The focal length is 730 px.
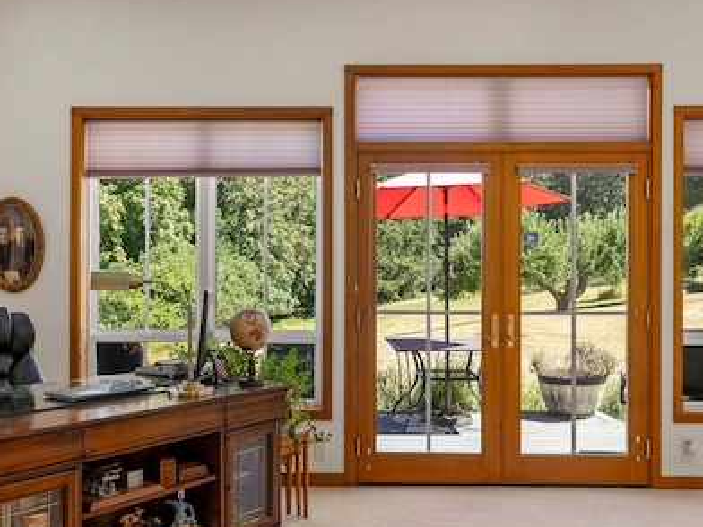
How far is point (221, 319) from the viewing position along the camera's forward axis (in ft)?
15.1

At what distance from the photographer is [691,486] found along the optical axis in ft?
14.6

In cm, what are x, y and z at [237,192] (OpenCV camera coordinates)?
(-72, -45, 458)

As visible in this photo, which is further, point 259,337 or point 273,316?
point 273,316

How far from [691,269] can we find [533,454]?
1.51 metres

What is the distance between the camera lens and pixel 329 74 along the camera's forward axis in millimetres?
4445

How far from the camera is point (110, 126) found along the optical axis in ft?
14.7

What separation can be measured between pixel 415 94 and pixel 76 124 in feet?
6.81

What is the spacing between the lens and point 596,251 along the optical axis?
14.8 ft

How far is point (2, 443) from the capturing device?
2284 millimetres

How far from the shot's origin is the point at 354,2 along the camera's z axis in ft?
14.6

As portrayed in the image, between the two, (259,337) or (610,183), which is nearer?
(259,337)

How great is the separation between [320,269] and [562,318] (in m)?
1.51

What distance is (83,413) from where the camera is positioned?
2.67 meters

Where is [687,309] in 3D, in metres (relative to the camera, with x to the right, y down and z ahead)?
(2.10, 0.29, 4.61)

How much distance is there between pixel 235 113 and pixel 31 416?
2394mm

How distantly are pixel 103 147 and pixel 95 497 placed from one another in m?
2.44

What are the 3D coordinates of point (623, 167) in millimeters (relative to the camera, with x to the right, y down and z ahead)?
(1639, -579, 4464)

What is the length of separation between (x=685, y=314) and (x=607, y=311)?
53cm

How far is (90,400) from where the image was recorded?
285 centimetres
